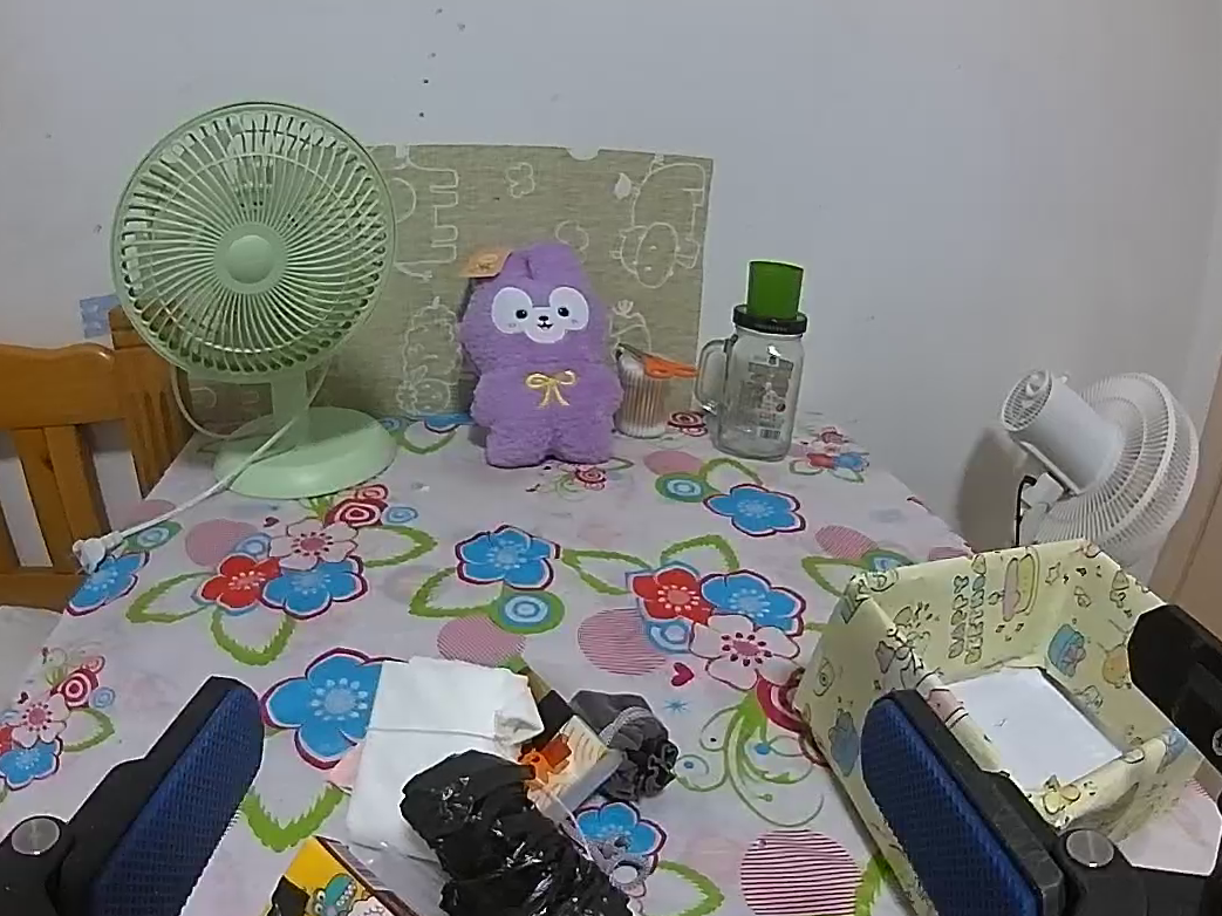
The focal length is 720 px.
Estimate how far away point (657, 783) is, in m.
0.31
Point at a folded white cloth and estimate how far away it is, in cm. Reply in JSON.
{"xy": [441, 738], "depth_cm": 28.9}
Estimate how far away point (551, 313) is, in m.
0.65
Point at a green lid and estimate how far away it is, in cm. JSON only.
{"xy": [773, 288], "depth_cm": 62.3}
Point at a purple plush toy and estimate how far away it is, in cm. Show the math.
Pixel: (543, 363)
Endpoints: (475, 368), (611, 347)
Apparent span = sqrt((611 - 475)^2 + (368 - 347)^2) = 138 px
Real span ≈ 12.7 cm
Distance from the camera = focal length * real span / apparent span = 720 * 12.7 / 138 = 66.3 cm
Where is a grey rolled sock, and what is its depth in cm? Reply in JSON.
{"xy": [640, 744], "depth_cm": 31.2}
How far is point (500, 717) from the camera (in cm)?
29.0
